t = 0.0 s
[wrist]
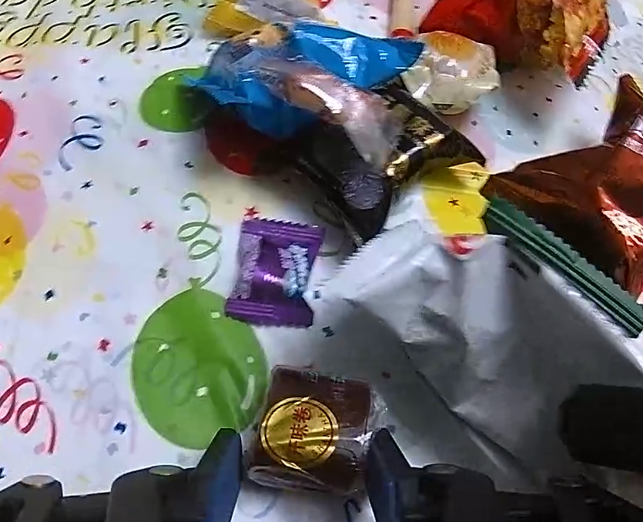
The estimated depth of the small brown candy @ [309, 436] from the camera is 14 centimeters.
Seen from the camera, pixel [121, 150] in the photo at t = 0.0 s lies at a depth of 22 centimeters.
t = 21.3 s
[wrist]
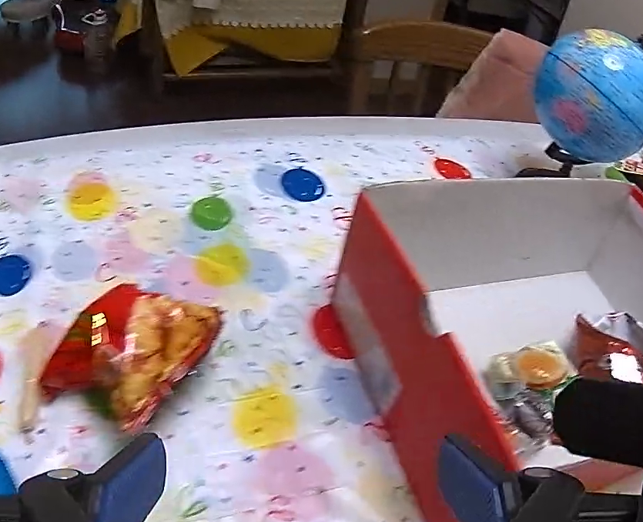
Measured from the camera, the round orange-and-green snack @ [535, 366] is 38 centimeters away.
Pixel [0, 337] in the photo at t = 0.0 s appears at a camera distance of 17 centimeters.
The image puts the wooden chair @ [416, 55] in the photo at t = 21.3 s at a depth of 94 centimeters.
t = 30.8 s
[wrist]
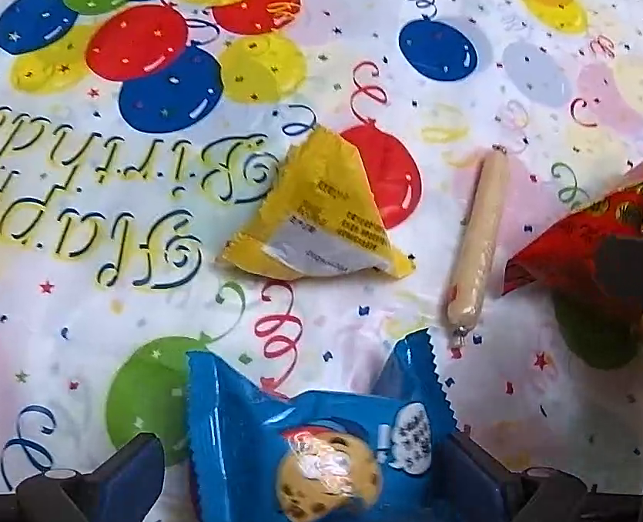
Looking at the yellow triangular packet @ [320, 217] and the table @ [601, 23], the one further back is the table.
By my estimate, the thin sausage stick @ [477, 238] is 21 centimeters from the camera.
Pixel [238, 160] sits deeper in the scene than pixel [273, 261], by 3 centimeters.
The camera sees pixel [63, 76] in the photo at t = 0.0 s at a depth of 24 centimeters.
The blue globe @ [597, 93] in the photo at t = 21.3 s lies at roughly 47 centimeters from the camera.
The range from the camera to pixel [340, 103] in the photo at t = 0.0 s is 19 centimeters.
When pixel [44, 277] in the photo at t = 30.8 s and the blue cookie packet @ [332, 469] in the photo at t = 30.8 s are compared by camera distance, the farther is pixel [44, 277] in the photo at t = 30.8 s.
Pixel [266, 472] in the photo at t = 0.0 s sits 14 centimeters from the camera.
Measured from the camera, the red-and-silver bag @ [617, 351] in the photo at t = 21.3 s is 38 centimeters away.
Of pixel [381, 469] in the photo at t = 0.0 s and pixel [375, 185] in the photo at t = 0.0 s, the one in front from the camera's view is pixel [381, 469] in the photo at t = 0.0 s.
